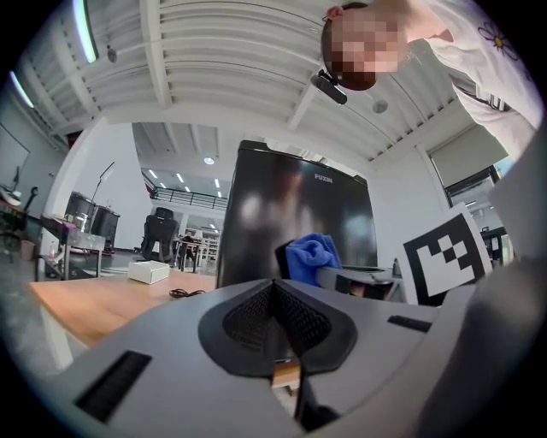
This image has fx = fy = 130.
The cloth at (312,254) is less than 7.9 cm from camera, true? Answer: No.
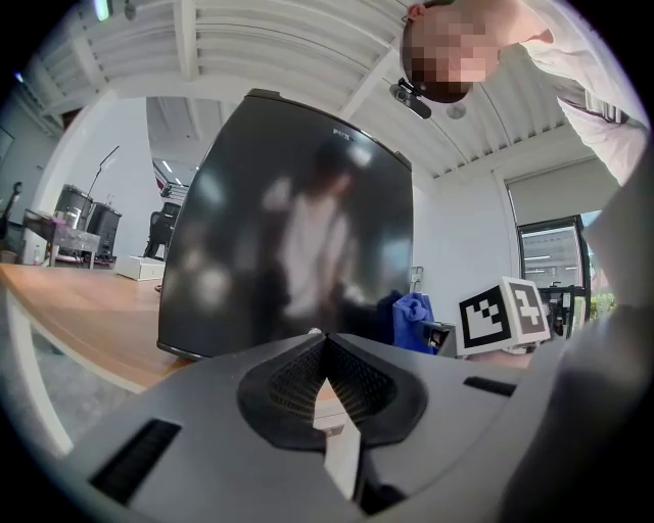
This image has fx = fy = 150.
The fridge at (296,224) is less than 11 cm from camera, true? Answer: No.
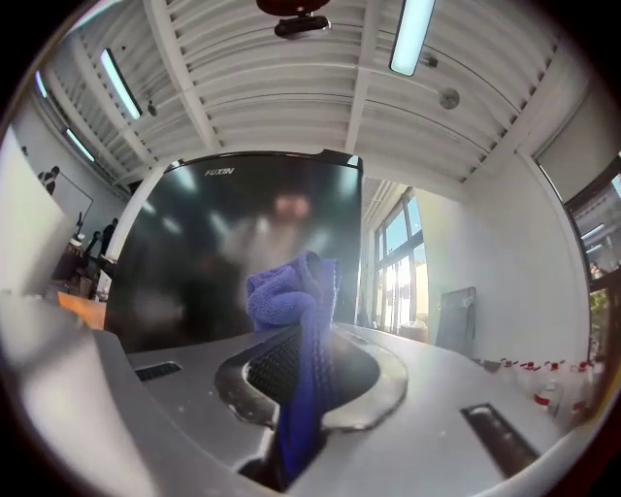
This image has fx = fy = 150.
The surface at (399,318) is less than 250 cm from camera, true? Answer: No.
